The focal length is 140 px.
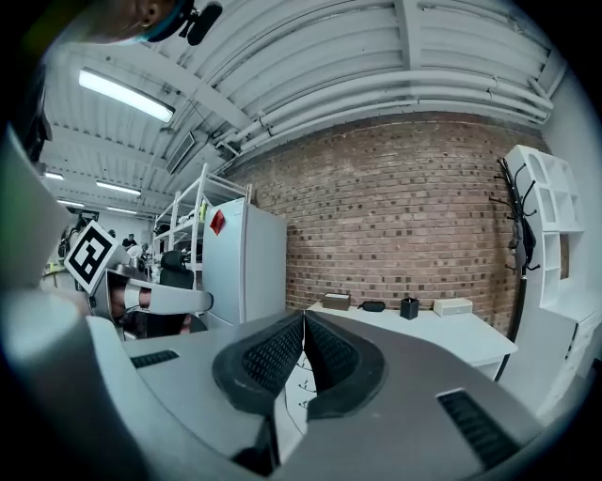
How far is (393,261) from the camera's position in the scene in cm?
95.9

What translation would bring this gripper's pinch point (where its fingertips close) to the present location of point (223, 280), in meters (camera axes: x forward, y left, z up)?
(0.788, 0.548, -0.220)

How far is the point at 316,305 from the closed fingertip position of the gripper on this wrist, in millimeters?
1106

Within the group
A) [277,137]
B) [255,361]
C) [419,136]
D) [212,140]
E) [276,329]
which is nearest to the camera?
[255,361]

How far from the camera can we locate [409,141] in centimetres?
93.4

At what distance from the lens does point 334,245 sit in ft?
3.89

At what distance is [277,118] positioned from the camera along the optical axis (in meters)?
1.17

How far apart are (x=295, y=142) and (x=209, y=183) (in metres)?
1.09

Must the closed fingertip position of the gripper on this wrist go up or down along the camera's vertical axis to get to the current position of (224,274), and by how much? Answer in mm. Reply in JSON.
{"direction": "down", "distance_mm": 179}

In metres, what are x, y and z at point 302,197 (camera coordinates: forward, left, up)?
(1.375, 0.009, 0.433)

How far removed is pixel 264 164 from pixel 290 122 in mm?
642

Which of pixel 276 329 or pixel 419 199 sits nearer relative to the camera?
pixel 276 329

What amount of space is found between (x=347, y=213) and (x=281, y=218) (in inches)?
22.74

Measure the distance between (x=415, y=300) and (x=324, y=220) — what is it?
0.93 m

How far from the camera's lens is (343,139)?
1227 mm

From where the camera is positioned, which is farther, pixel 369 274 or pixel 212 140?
pixel 212 140

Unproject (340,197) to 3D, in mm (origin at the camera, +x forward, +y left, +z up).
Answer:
(1196, -330, 383)

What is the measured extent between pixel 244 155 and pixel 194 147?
2.523ft

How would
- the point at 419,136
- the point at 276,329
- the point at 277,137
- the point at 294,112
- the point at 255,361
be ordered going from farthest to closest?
the point at 277,137 > the point at 294,112 > the point at 419,136 > the point at 276,329 > the point at 255,361

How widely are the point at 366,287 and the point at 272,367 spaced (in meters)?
1.13

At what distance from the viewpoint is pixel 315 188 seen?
131.7 cm

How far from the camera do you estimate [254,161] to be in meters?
1.81

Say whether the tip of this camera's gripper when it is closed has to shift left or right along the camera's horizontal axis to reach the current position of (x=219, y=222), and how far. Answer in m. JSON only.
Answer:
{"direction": "left", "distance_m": 0.590}

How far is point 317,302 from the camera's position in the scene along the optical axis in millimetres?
1203

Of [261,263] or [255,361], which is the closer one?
[255,361]

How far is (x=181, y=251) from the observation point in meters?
0.96

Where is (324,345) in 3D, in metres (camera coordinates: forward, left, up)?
(0.080, -0.014, -0.068)
